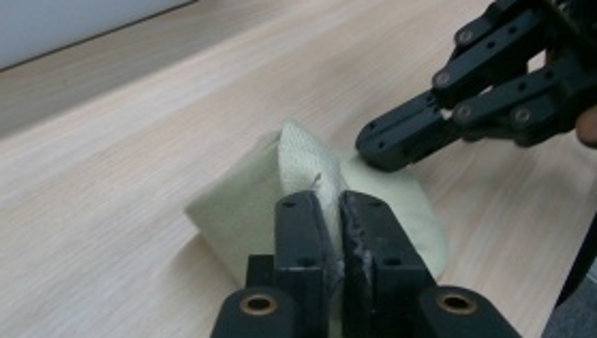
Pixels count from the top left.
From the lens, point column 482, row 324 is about 0.06 m away.
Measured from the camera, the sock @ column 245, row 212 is 0.14 m away.
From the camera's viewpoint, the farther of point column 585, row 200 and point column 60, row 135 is point column 585, row 200.
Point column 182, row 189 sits 0.19 m from the camera.
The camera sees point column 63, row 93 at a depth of 0.20 m.
